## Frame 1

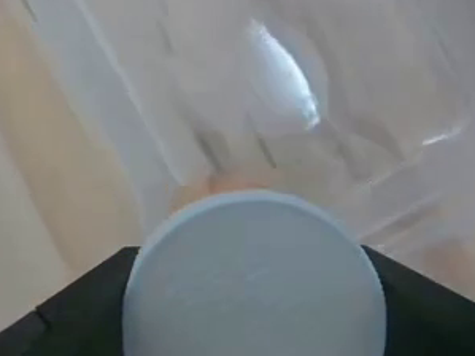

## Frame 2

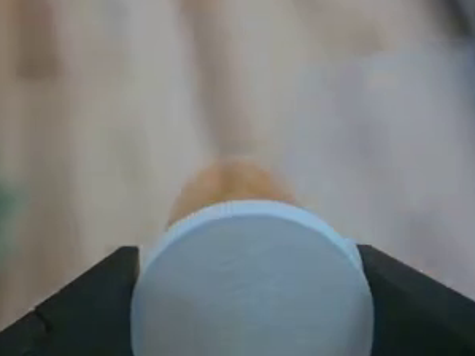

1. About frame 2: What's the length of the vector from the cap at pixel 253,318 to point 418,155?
33.8 centimeters
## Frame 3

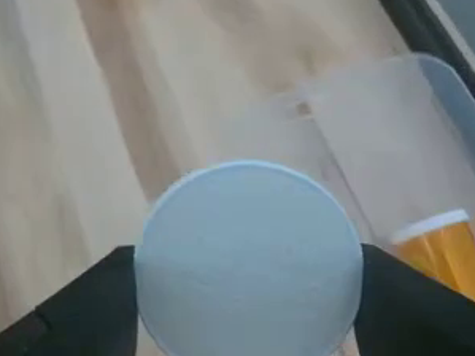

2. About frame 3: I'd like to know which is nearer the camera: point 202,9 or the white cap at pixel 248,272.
The white cap at pixel 248,272
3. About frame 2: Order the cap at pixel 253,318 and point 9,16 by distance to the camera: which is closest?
The cap at pixel 253,318
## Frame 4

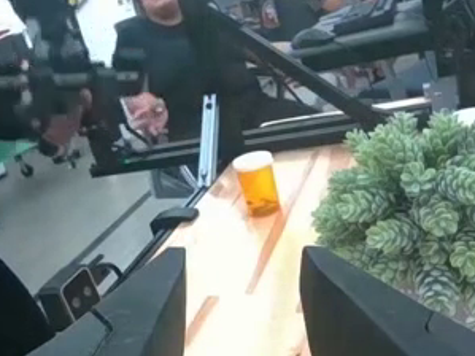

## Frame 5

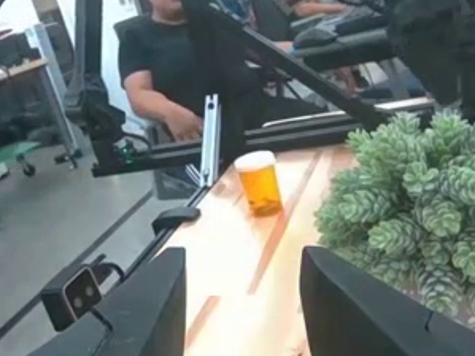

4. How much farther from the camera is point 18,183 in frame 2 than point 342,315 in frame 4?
25.9 centimeters
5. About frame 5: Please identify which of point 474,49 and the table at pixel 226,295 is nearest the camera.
The table at pixel 226,295
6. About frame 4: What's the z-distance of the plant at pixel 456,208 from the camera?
28.6 centimeters
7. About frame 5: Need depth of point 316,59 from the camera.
125.5 centimeters
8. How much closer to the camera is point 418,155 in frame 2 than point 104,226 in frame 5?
262.1 centimeters
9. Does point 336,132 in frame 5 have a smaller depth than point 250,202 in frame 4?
No
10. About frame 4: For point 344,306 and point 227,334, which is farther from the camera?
Point 227,334
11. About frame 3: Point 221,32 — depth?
39.6 centimeters
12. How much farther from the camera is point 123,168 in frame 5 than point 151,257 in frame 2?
82.9 centimeters
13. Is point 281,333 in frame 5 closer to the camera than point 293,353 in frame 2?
No
